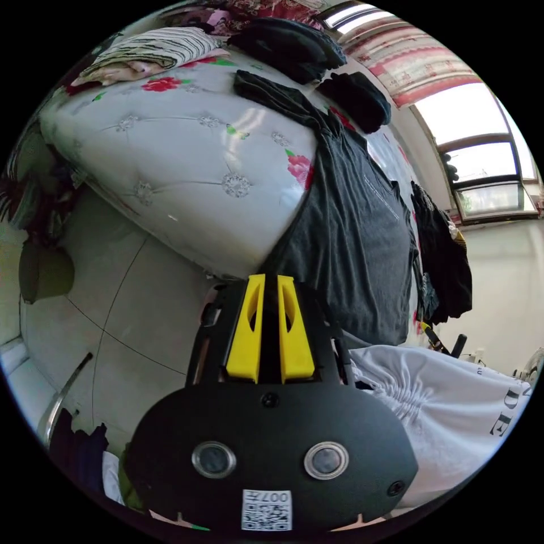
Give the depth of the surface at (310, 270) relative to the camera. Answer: 20.9 cm
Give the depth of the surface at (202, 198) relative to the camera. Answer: 15.2 cm
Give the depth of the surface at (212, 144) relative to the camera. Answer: 15.3 cm
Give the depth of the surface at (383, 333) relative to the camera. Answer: 31.6 cm
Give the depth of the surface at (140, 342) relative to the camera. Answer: 66.2 cm
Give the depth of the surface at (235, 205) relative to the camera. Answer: 16.8 cm
